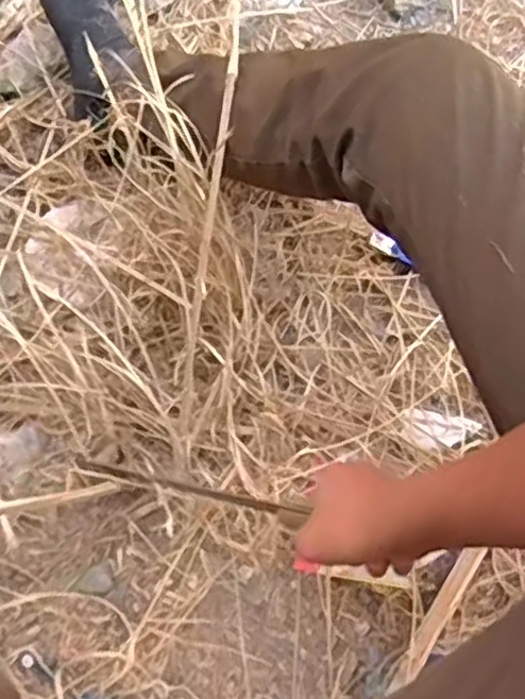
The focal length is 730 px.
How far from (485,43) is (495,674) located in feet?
2.279

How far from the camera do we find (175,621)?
704 millimetres

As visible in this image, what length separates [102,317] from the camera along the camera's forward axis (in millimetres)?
754

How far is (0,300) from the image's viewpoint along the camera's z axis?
0.764 metres

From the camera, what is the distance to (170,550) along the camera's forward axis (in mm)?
718

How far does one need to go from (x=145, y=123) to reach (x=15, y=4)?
335 mm

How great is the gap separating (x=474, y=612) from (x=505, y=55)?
604 millimetres

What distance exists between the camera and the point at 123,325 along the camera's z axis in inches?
28.82

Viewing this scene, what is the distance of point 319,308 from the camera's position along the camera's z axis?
75.4 cm

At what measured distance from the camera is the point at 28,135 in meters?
0.833

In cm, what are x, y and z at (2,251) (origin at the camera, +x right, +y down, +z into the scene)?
(-25.8, -10.5, 76.7)

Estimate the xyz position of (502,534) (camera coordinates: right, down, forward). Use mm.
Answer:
(140, 105, 425)

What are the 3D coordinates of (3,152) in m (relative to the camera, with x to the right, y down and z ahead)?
(-0.283, -0.224, 0.824)

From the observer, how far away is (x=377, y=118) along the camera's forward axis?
49.7 centimetres

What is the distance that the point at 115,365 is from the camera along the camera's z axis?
0.722 meters
